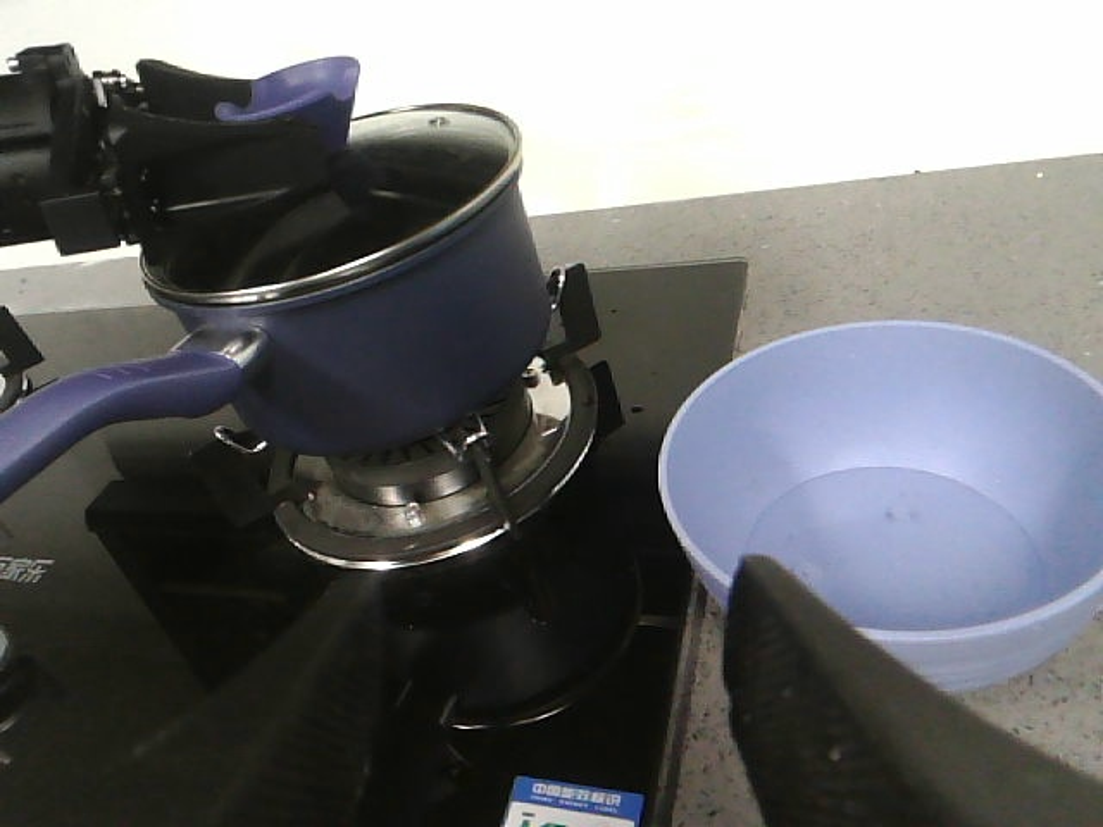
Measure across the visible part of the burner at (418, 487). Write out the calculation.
Physical size ≈ 16.1 cm
Endpoints: (288, 537), (595, 421)
Apparent size = √((595 - 288)² + (537 - 421)²) = 328 px
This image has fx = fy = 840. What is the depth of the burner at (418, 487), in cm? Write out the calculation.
Depth = focal length · physical size / apparent size = 840 · 16.1 / 328 = 41.2 cm
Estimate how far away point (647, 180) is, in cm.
62.1
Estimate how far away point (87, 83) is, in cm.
31.3
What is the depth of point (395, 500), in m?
0.404
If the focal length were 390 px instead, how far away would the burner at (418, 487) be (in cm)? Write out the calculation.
Depth = focal length · physical size / apparent size = 390 · 16.1 / 328 = 19.1 cm
